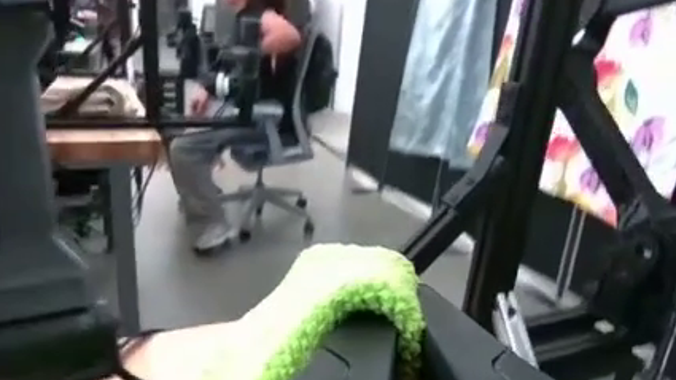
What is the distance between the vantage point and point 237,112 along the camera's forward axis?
170.4 cm

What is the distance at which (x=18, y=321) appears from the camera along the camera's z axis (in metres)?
0.304

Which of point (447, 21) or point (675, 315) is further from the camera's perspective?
point (447, 21)

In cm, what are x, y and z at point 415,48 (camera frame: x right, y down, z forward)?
(48.3, -87.0, 321.7)

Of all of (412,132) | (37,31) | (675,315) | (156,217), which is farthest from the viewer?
(412,132)

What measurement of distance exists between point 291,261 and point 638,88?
1665 mm

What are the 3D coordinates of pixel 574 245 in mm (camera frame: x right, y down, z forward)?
(1042, 245, 2213)

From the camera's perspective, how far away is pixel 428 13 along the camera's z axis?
312.1 cm

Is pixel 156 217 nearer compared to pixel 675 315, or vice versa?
pixel 675 315

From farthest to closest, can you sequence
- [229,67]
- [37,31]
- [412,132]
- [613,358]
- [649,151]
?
[412,132] > [649,151] > [229,67] > [613,358] > [37,31]

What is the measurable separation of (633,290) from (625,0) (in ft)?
1.076

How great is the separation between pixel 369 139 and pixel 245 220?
4.200 ft

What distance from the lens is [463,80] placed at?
2907 mm

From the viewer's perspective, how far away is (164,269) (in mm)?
2364

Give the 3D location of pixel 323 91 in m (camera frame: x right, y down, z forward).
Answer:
(-0.073, -0.518, 2.764)

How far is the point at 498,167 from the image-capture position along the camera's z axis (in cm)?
42.8

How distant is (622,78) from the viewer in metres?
1.938

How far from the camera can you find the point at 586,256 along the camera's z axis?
2169 mm

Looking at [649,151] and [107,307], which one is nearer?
[107,307]

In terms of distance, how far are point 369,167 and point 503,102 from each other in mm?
3304

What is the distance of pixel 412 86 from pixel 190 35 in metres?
1.512

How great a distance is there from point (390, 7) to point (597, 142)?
3.133 meters

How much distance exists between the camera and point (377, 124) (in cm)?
362.7
